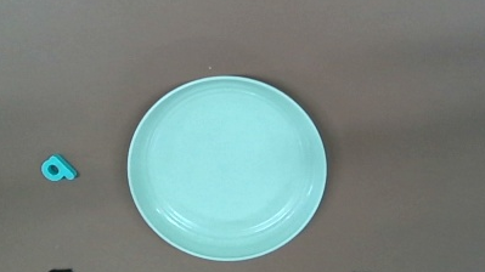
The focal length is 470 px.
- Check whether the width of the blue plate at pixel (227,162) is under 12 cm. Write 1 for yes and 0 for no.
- 0
